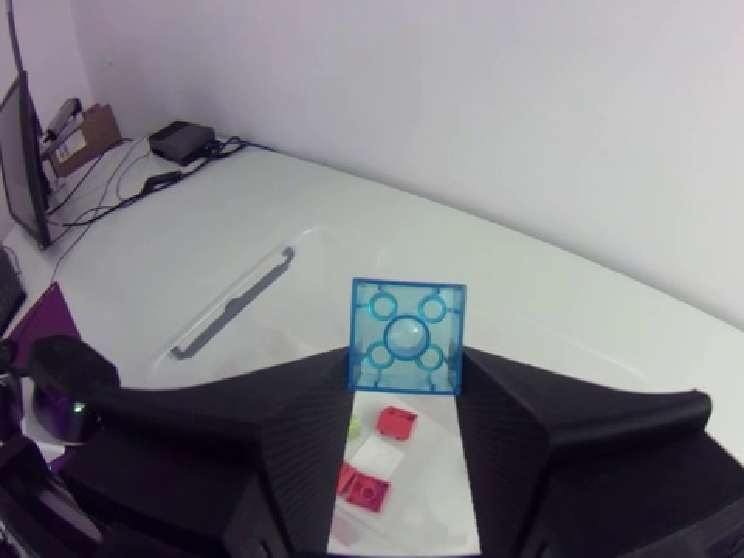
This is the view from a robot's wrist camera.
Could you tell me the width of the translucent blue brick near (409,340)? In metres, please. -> 0.03
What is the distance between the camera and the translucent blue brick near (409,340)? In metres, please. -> 0.10
